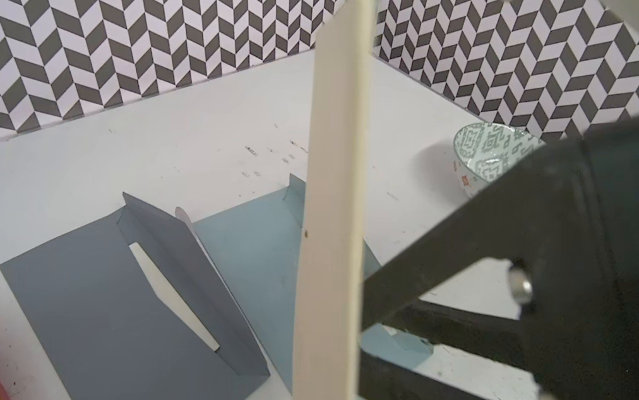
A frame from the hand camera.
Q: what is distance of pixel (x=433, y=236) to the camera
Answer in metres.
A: I'd estimate 0.090 metres.
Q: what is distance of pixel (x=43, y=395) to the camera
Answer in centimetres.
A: The camera is 28.2 centimetres from pixel (x=43, y=395).
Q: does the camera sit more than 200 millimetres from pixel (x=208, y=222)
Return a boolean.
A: true
